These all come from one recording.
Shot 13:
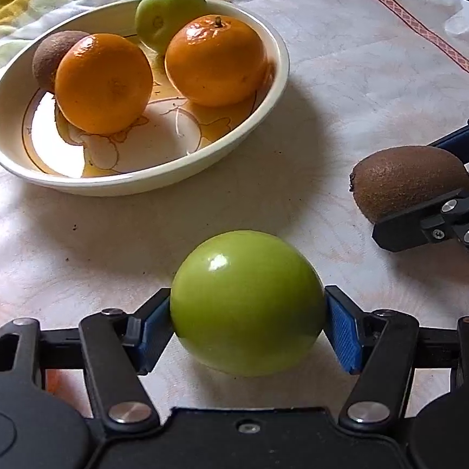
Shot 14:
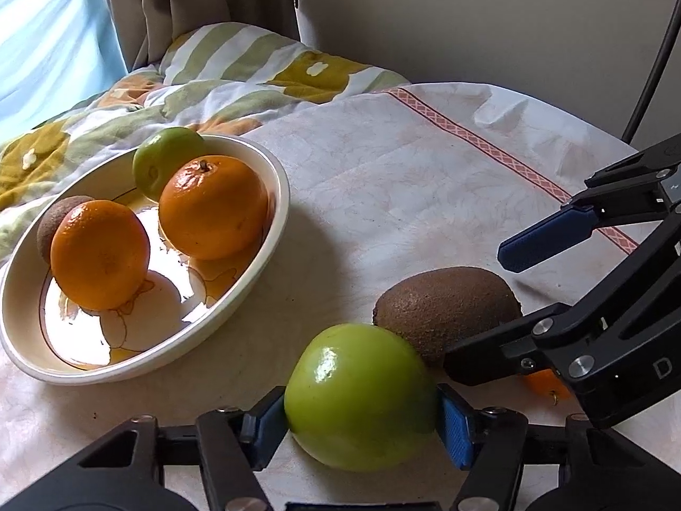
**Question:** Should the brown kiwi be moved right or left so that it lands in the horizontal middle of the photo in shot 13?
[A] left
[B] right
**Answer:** A

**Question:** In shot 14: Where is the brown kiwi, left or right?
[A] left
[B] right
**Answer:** A

